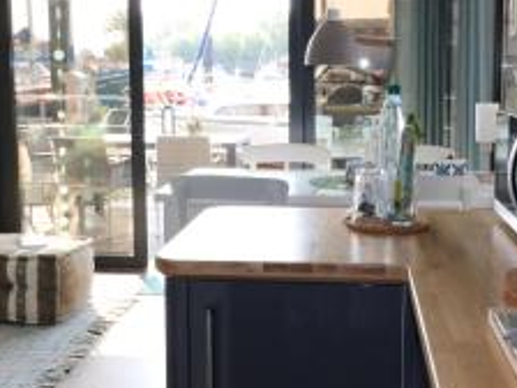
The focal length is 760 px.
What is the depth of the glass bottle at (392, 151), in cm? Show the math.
Edge pixels: (393, 84), (387, 217)
Actual size ≈ 32.9 cm
Size in the image = √((393 − 387)² + (217 − 84)²) = 133 px
Distance = focal length × actual size ÷ size in the image = 760 × 32.9 ÷ 133 = 188.0 cm
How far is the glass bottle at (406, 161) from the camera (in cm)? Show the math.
Edge pixels: (410, 113), (402, 220)
Actual size ≈ 26.1 cm
Size in the image = √((410 − 402)² + (220 − 113)²) = 107 px
Distance = focal length × actual size ÷ size in the image = 760 × 26.1 ÷ 107 = 185.4 cm
